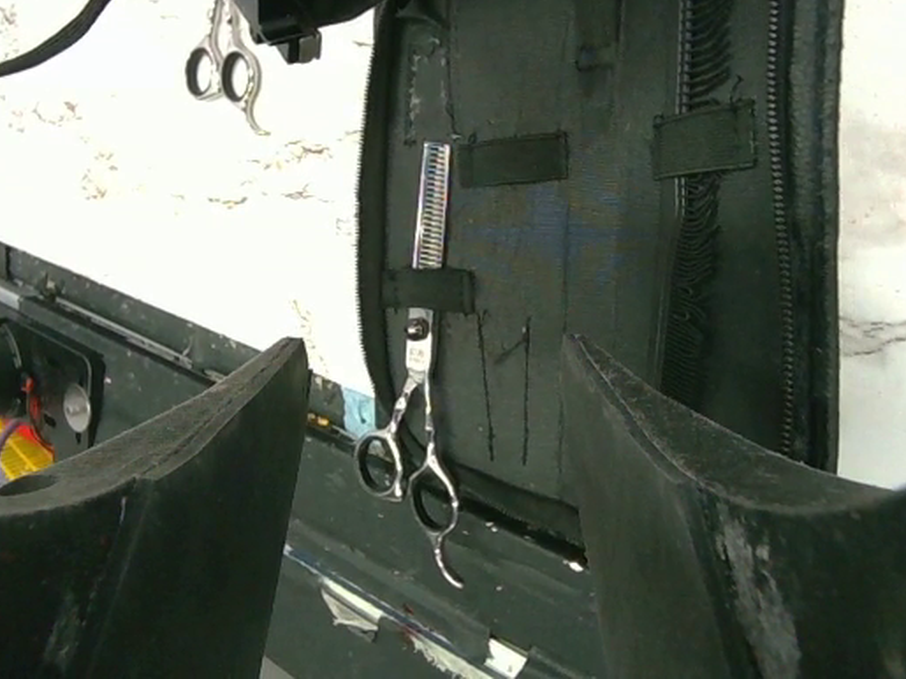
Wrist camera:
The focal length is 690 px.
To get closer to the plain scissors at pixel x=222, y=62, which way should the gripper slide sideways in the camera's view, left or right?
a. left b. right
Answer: a.
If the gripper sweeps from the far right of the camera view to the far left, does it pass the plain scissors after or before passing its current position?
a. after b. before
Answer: a.
